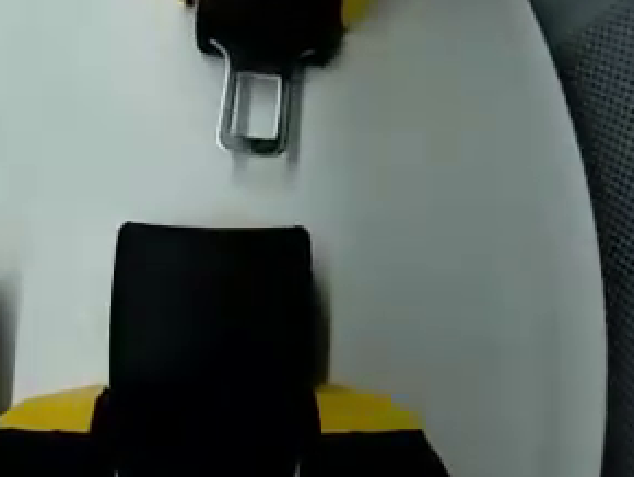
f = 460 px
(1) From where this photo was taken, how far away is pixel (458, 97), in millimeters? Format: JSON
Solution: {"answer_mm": 169}
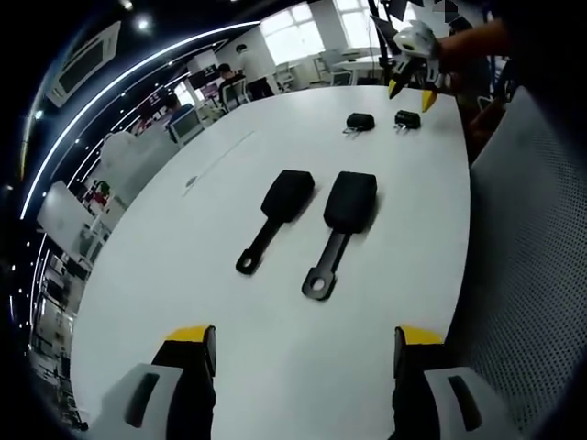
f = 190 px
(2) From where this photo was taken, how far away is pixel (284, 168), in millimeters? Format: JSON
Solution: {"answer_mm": 342}
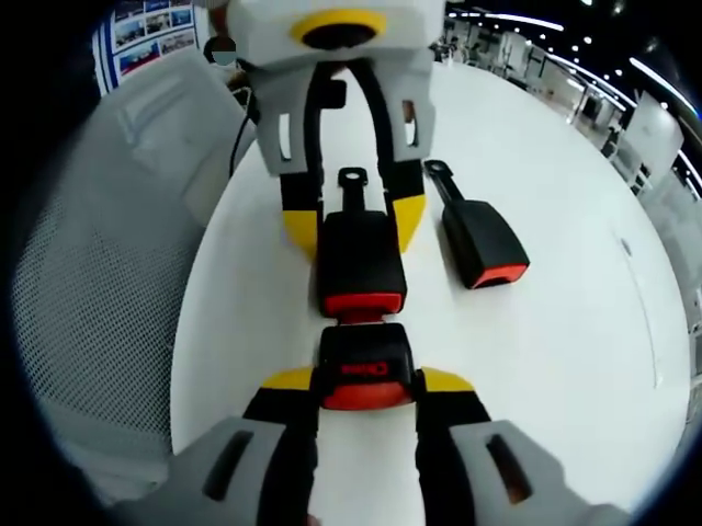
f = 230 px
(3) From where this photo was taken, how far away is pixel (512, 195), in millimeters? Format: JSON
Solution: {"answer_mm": 217}
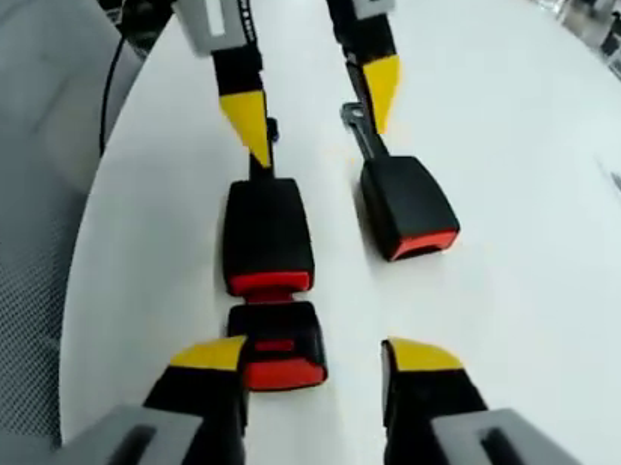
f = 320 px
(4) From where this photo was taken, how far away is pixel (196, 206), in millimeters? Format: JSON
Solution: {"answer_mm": 216}
